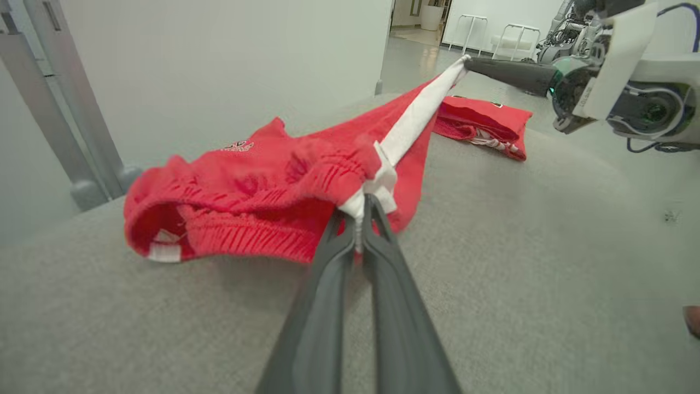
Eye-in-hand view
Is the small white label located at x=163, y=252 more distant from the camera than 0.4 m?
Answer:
no
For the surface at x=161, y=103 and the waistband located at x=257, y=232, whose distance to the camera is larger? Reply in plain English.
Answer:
The farther one is the surface at x=161, y=103.
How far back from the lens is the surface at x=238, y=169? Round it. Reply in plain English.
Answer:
Approximately 0.17 m.
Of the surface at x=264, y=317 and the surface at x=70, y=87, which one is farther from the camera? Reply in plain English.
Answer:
It would be the surface at x=70, y=87.
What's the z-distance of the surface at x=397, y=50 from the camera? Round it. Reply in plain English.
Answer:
About 3.20 m from the camera.
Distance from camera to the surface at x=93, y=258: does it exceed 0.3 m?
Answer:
no
